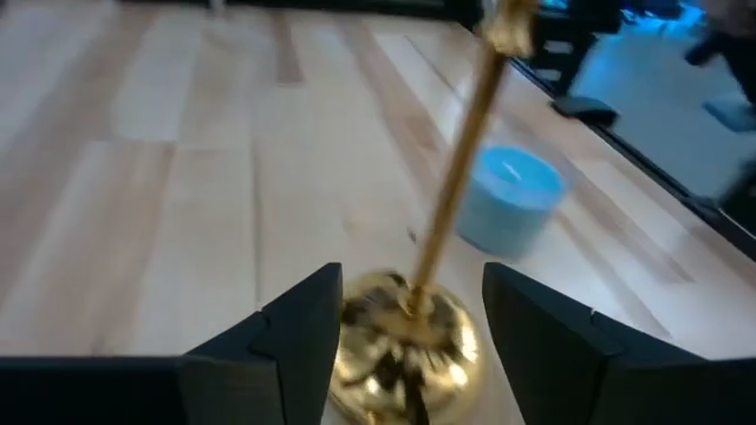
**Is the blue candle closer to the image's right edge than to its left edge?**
yes

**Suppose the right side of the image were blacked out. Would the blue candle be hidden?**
yes

